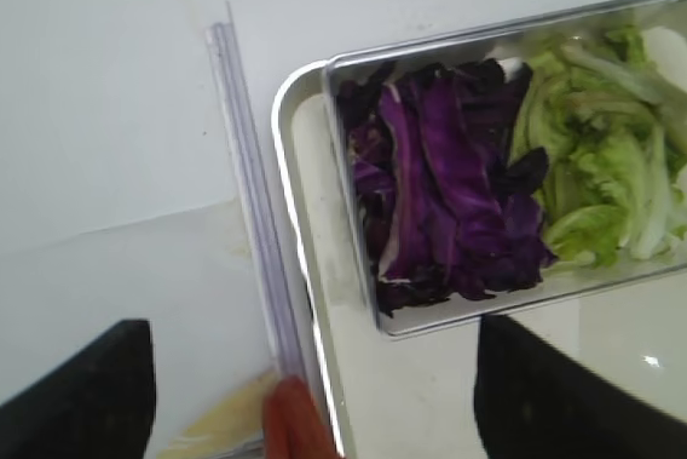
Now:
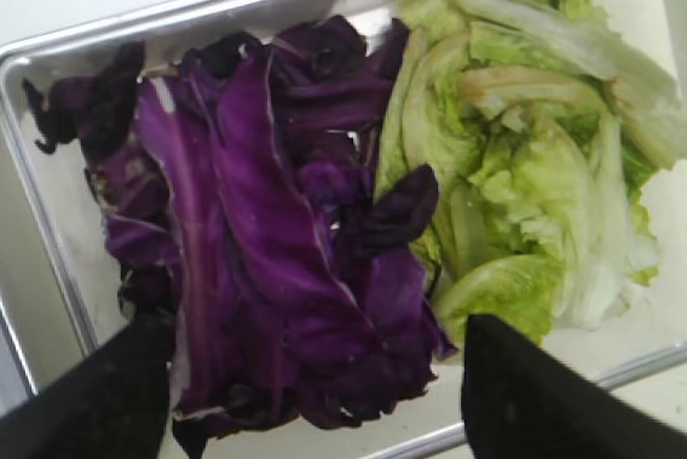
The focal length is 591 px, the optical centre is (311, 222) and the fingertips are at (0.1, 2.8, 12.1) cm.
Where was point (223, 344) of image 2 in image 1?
[417, 237]
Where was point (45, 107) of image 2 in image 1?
[337, 93]
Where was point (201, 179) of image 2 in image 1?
[412, 141]
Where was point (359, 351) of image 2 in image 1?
[498, 251]
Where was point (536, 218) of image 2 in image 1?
[611, 181]
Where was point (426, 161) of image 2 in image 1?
[541, 145]
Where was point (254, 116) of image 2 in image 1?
[448, 106]
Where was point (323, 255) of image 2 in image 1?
[486, 183]
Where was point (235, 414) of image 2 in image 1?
[415, 287]
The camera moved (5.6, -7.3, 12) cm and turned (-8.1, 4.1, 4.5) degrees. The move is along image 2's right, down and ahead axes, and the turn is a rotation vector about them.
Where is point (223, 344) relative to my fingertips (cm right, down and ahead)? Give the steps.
Same point in image 1: (417, 237)
Lens distortion: small
Without the rotation = (417, 237) rotated by (8.1, -4.1, -4.5) degrees = (372, 147)
Disparity in y = 147 − 344 = -197 px
Pixels from centre = 147 − 222 = -75 px
Depth = (focal length × move down − pixels from centre × move ahead) / disparity = (591 × (-7.3) − (-75) × 12) / (-197) = (-4314.3 − (-900)) / (-197) = -3414.3 / (-197) = 17.3 cm
Right of the camera = (x − centre x) × depth / focal length = (223 − 311) × 17.3 / 591 = -2.6 cm
Down from the camera = (y − centre y) × depth / focal length = (344 − 222) × 17.3 / 591 = 3.6 cm
Offset = (right, down, depth) − fingertips = (-2.6, 3.6, 17.3) − (0.1, 2.8, 12.1) = (-2.7, 0.8, 5.2) cm
Would closing now pinch that exact spot? no
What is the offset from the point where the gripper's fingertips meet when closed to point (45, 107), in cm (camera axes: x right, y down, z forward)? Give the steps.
Same point in image 1: (337, 93)
Lens distortion: small
Without the rotation = (337, 93) rotated by (8.1, -4.1, -4.5) degrees = (281, 2)
Disparity in x = 281 − 45 = 236 px
Pixels from centre = 281 − 311 = -30 px
Depth = (focal length × move right − pixels from centre × move ahead) / disparity = (591 × 5.6 − (-30) × 12) / 236 = (3309.6 − (-360)) / 236 = 3669.6 / 236 = 15.5 cm
Right of the camera = (x − centre x) × depth / focal length = (45 − 311) × 15.5 / 591 = -7.0 cm
Down from the camera = (y − centre y) × depth / focal length = (107 − 222) × 15.5 / 591 = -3.0 cm
Offset = (right, down, depth) − fingertips = (-7.0, -3.0, 15.5) − (0.1, 2.8, 12.1) = (-7.1, -5.8, 3.4) cm
Would closing now pinch that exact spot? no
